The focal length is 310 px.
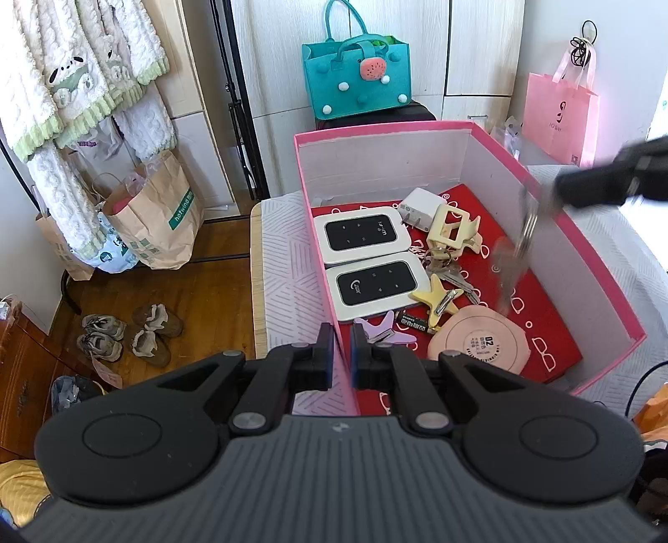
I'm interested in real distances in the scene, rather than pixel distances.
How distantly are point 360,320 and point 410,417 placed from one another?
0.201 metres

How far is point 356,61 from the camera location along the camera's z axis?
70.7 centimetres

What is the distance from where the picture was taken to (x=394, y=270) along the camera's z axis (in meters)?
0.291

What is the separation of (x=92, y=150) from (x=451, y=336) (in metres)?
1.329

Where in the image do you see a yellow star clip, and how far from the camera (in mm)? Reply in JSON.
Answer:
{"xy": [436, 297], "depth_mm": 265}

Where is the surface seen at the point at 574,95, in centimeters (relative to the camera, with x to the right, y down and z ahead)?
(72.8, -50.2, 66.1)

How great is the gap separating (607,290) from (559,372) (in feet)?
0.259

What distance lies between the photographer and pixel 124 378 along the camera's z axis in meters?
0.869

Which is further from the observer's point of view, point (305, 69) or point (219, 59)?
point (219, 59)

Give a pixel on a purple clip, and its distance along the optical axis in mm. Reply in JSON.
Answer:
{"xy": [382, 330], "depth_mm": 253}

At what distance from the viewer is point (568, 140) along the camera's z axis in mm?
745

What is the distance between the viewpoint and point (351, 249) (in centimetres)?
30.4

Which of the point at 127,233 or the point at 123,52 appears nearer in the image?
the point at 123,52

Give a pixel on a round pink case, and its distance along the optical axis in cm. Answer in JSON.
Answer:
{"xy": [480, 343], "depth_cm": 21.0}

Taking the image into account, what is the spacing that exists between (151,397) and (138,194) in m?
0.943

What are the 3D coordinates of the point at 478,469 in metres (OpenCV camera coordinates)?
(0.025, 0.039, 0.043)

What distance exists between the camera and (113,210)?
0.838 meters

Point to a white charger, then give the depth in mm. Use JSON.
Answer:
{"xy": [418, 214], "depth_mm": 321}

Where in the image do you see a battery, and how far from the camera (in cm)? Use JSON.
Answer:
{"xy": [413, 320], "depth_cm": 25.9}

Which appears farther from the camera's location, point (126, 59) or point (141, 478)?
point (126, 59)

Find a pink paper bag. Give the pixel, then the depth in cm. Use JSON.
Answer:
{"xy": [557, 117], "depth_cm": 77.1}

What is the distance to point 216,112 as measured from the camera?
105.3cm

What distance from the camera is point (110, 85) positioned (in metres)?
0.550
